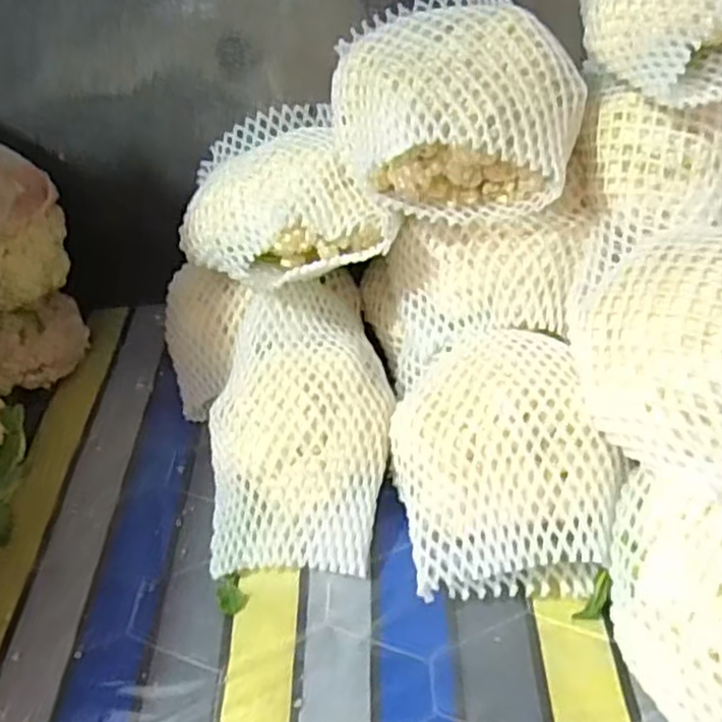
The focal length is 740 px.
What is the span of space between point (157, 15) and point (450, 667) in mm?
607

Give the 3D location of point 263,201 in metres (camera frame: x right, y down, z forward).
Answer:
(-0.079, -0.129, 0.599)

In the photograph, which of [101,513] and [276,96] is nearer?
[101,513]

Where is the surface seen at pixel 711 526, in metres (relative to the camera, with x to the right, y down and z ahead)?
(0.213, 0.101, 0.450)

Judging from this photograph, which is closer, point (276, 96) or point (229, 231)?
point (229, 231)

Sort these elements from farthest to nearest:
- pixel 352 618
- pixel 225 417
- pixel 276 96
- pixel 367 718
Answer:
1. pixel 276 96
2. pixel 225 417
3. pixel 352 618
4. pixel 367 718

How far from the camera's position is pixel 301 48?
0.70 meters

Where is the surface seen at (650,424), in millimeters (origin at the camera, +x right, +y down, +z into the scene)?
(185, 41, 474)

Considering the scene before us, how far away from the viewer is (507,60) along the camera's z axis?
1.844 feet

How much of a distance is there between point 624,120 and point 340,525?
388 millimetres

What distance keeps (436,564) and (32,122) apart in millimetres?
569

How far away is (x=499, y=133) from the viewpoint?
1.757ft

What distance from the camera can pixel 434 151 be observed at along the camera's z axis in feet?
1.87

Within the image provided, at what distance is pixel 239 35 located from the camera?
2.275ft

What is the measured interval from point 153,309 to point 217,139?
21.5 centimetres

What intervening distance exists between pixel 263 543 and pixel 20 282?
342mm

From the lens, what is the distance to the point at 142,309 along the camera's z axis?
84.4cm

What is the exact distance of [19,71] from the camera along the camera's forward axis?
2.287ft

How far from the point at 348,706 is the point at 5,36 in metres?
0.64

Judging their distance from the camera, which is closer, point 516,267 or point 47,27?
point 516,267

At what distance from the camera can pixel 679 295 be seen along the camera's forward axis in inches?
18.79

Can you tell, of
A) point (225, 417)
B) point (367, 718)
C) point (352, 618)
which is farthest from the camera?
point (225, 417)

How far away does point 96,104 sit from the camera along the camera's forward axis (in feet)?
2.36
